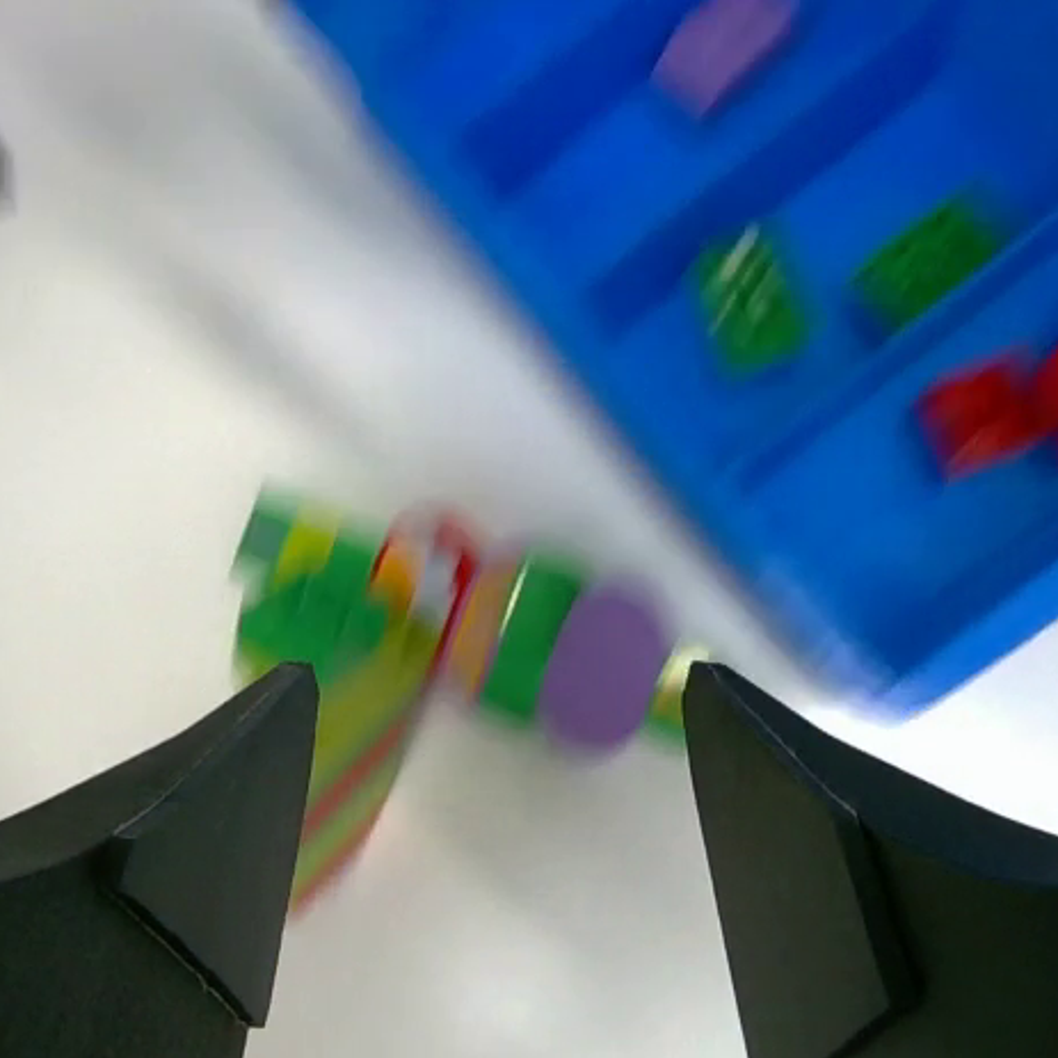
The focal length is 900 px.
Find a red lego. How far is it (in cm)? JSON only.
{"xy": [979, 419], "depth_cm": 30.5}
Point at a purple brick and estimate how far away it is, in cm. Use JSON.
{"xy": [723, 42], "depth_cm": 34.9}
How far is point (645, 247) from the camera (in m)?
0.317
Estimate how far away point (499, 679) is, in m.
0.324
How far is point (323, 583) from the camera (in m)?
0.264
